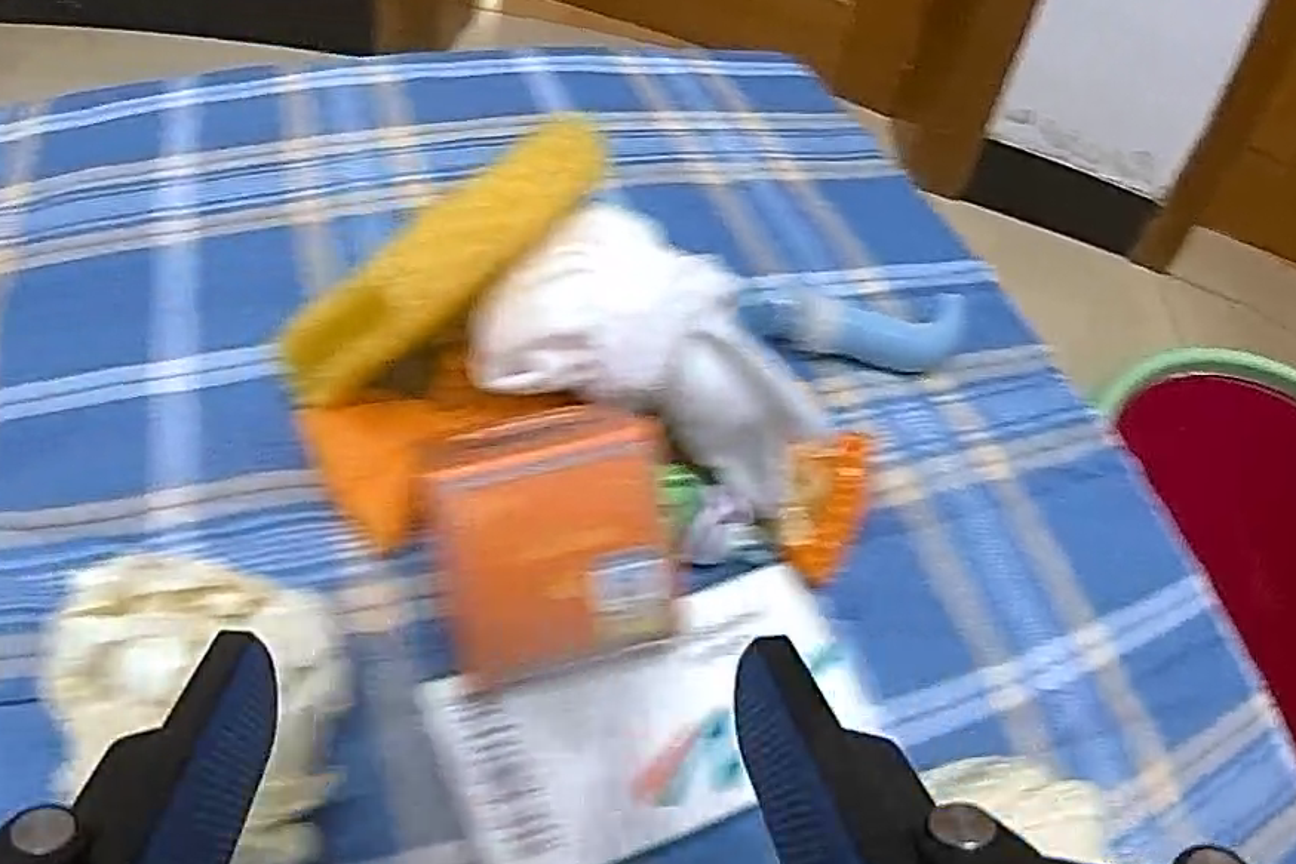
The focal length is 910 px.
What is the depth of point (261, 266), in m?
0.284
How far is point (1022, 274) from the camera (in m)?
1.239
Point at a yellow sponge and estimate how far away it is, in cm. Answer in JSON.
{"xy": [454, 263], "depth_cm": 18.9}
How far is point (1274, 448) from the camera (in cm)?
34.1
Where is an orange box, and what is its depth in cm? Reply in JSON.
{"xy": [550, 547], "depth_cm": 16.6}
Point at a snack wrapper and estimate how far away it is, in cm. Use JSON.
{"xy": [823, 503], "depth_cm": 23.0}
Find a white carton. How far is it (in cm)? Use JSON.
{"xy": [630, 740], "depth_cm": 17.6}
